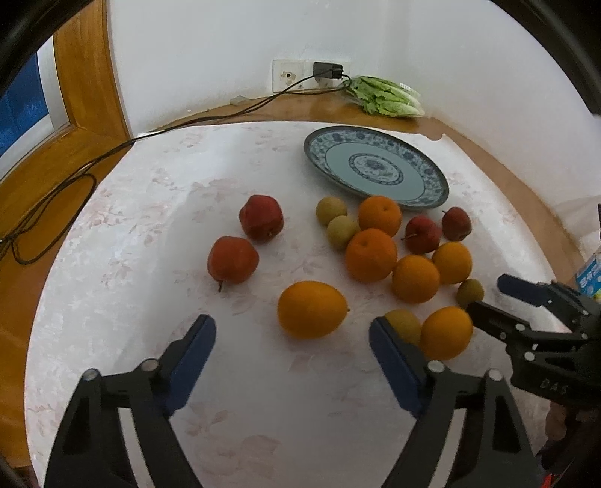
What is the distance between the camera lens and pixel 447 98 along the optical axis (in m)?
0.436

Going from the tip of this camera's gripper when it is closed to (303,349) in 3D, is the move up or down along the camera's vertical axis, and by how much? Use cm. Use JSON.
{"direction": "down", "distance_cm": 1.9}

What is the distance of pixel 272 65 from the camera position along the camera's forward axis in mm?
390

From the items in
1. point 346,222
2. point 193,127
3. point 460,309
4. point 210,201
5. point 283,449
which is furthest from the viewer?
point 193,127

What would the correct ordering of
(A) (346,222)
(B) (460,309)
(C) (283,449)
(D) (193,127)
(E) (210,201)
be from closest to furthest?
(C) (283,449) < (B) (460,309) < (A) (346,222) < (E) (210,201) < (D) (193,127)

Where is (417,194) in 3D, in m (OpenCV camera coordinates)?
(0.137, -0.067, 0.217)

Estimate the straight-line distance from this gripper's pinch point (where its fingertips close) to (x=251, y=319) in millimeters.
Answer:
24

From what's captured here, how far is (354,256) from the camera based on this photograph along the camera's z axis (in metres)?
0.142

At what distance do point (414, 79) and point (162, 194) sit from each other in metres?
0.756

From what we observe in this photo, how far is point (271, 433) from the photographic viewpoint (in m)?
0.095

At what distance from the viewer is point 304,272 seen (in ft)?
0.516

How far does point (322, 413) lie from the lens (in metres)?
0.103

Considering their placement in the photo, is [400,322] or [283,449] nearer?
[283,449]

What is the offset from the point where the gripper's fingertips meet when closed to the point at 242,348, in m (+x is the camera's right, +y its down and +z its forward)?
(-0.028, 0.019, -0.007)

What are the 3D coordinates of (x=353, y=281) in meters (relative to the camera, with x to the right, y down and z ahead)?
(0.043, 0.017, 0.155)

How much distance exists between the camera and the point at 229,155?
24.8 centimetres

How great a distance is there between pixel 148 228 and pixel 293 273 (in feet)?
0.434

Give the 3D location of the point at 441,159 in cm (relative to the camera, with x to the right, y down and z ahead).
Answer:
(24.5, -15.6, 29.1)

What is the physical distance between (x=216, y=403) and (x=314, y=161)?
22.2 cm

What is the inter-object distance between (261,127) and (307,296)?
0.299 meters

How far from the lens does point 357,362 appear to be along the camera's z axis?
12.1 cm

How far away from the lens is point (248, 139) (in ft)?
0.918

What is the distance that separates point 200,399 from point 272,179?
0.649ft

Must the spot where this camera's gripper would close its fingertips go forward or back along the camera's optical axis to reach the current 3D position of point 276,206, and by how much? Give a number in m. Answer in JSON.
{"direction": "forward", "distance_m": 0.027}

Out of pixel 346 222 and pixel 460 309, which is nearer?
pixel 460 309

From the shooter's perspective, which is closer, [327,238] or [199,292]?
[199,292]

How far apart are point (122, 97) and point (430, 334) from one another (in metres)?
0.514
